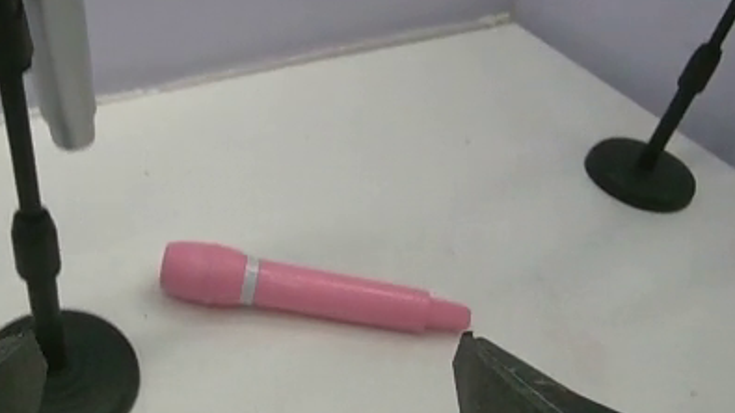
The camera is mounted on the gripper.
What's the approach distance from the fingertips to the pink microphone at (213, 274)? For the fingertips to be even with the pink microphone at (213, 274), the arm must advance 9.9 inches.
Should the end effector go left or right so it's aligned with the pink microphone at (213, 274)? Relative to my fingers, the pink microphone at (213, 274) is on my left.
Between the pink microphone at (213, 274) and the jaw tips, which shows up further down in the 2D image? The jaw tips are further down in the 2D image.
